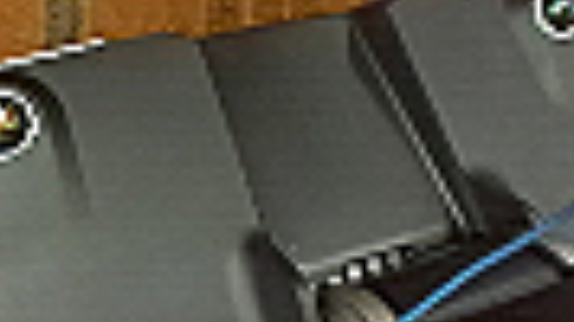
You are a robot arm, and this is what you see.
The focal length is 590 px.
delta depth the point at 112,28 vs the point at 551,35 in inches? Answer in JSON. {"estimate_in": 5.4}
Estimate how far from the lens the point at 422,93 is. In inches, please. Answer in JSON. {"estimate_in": 21.8}
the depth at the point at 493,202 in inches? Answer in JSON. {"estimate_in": 20.9}
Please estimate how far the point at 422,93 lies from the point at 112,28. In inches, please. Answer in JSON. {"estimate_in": 16.6}
